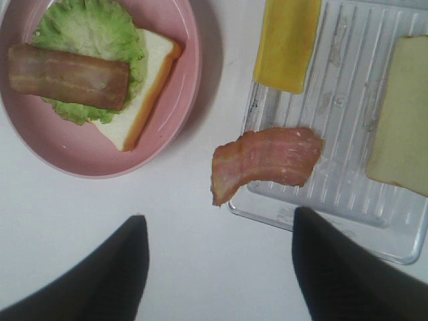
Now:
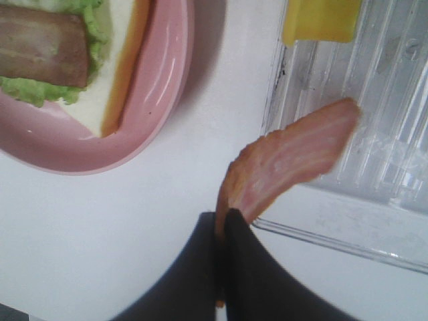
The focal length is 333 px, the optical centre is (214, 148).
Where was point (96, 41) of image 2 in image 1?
[135, 80]
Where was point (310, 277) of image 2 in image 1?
[275, 279]
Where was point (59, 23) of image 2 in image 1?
[111, 67]
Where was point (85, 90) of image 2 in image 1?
[118, 113]
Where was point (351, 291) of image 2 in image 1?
hidden
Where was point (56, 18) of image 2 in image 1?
[110, 64]
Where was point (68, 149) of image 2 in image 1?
[93, 162]
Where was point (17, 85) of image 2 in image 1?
[67, 109]
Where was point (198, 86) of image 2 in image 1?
[198, 119]
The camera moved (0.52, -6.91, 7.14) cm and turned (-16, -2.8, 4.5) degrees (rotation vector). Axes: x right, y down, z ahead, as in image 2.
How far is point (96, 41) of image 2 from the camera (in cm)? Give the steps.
Match in image 1: (135, 80)
Lens distortion: small
Corrected for the turn = (135, 80) rotated by (16, 2.8, -4.5) degrees = (136, -17)
Disparity in y = -17 − 41 = -58 px
Pixels from centre = -17 − 148 = -165 px
Depth = (focal length × move down − pixels from centre × move ahead) / disparity = (333 × (-6.91) − (-165) × 7.14) / (-58) = (-2301.03 − (-1178.1)) / (-58) = -1122.93 / (-58) = 19.4 cm
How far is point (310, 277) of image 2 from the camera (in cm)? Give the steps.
Match in image 1: (275, 279)
Lens distortion: small
Corrected for the turn = (275, 279) rotated by (16, 2.8, -4.5) degrees = (294, 175)
Disparity in y = 175 − 277 = -102 px
Pixels from centre = 175 − 148 = 27 px
Depth = (focal length × move down − pixels from centre × move ahead) / disparity = (333 × (-6.91) − 27 × 7.14) / (-102) = (-2301.03 − 192.78) / (-102) = -2493.81 / (-102) = 24.4 cm
